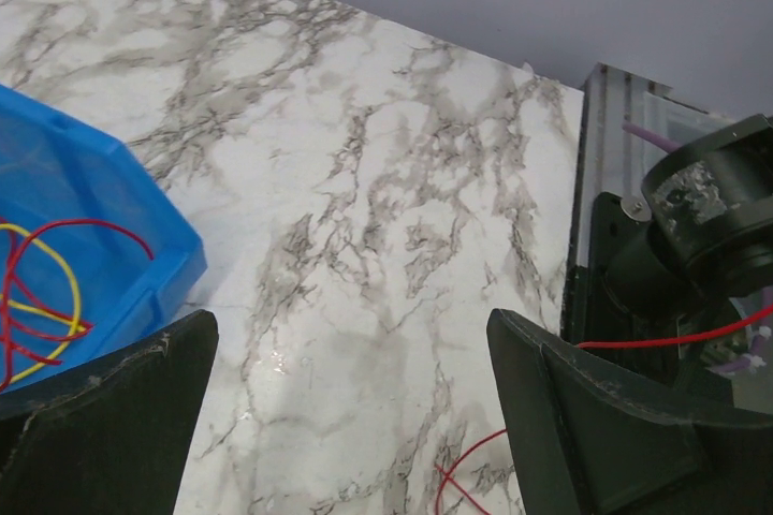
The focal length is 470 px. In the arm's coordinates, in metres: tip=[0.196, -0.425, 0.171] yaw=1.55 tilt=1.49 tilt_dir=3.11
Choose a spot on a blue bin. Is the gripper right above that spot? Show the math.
Blue bin: at (45, 171)
Spot straight below the gripper: (320, 443)
Error right in the picture ≈ -0.164 m
Error up in the picture ≈ 0.118 m
Picture right, in the arm's axes = (cos(yaw), sin(yaw)) = (cos(1.55), sin(1.55)) = (0.021, 1.000)
Picture up, in the arm's axes = (-sin(yaw), cos(yaw)) = (-1.000, 0.021)
Move = error right * picture right + error up * picture up = -0.164 * (0.021, 1.000) + 0.118 * (-1.000, 0.021) = (-0.121, -0.162) m
Target = tip + move = (0.196, -0.425) + (-0.121, -0.162) = (0.075, -0.587) m
Distance to move = sqrt((-0.121)^2 + (-0.162)^2) = 0.202 m
Lined up (within 0.02 m)? 0.202 >= 0.02, so no
